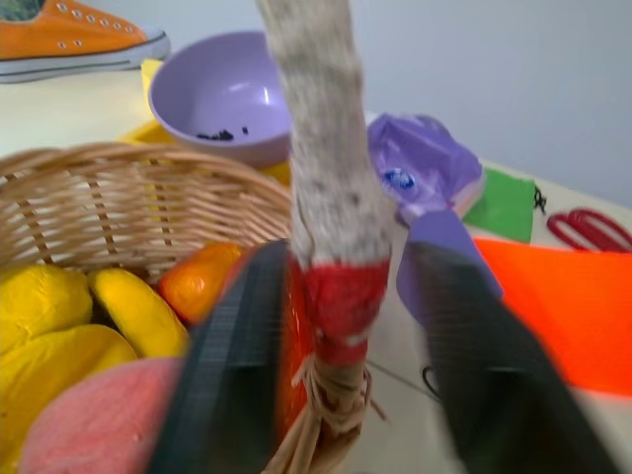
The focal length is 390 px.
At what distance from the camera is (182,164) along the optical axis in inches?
8.44

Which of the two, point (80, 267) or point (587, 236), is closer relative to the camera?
point (80, 267)

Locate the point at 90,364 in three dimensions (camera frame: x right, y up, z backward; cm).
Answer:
(-9.7, -5.7, -17.1)

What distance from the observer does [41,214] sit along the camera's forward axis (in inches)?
7.94

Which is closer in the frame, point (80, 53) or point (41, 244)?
point (41, 244)

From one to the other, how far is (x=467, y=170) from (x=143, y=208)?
0.895ft

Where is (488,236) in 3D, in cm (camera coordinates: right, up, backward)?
(17.0, 0.0, -37.3)

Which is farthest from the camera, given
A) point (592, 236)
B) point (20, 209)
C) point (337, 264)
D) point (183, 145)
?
point (592, 236)

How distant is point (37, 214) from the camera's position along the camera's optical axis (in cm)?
20.0

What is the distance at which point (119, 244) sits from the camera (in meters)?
0.234

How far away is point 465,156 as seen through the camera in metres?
0.353

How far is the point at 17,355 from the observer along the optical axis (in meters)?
0.161

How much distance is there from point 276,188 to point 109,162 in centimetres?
9.1

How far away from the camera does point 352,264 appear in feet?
0.272

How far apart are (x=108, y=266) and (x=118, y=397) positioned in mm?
126

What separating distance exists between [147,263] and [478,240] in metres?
0.277

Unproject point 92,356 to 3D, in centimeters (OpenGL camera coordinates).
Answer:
(-9.8, -5.4, -17.3)

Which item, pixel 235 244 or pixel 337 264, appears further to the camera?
pixel 235 244

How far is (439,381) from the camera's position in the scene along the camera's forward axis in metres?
0.073

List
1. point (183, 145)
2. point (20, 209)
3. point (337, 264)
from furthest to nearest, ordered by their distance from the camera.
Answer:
1. point (183, 145)
2. point (20, 209)
3. point (337, 264)

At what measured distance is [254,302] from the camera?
6.9 cm

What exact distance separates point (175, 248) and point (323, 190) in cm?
18.7

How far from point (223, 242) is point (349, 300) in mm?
161
